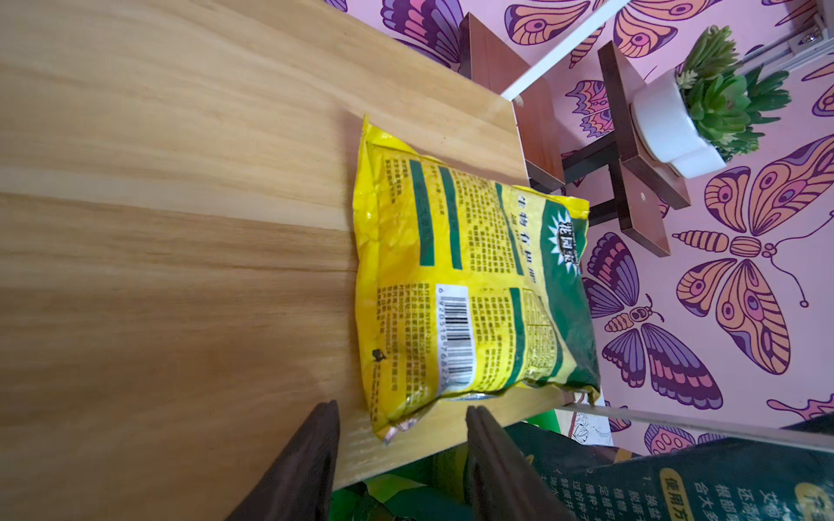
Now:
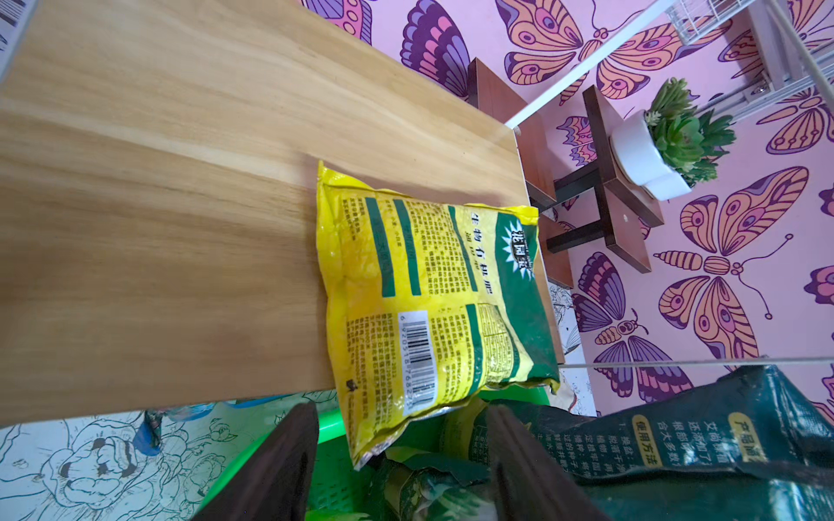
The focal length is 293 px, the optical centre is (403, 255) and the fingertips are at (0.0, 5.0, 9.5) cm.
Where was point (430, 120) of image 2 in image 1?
[397, 95]
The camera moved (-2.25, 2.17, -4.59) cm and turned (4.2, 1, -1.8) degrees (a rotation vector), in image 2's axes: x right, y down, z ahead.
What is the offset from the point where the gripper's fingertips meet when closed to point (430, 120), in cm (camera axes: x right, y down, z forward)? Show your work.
In image 1: (397, 95)
Lens distortion: small
Corrected for the turn = (397, 95) rotated by (-4.2, -1, 1.8) degrees = (397, 122)
Parallax in x = 397 − 430 = -33 px
Pixels from centre = 397 − 403 = -6 px
Depth = (focal length × move right − pixels from centre × move ahead) / parallax = (293 × (-2.25) − (-6) × (-4.59)) / (-33) = (-659.25 − 27.54) / (-33) = -686.79 / (-33) = 20.8 cm
Right of the camera ≈ 1.9 cm
Down from the camera ≈ -9.0 cm
Offset = (right, down, depth) − fingertips = (1.9, -9.0, 20.8) − (0.0, 5.0, 9.5) = (1.9, -14.0, 11.3) cm
Would closing now pinch that exact spot? no
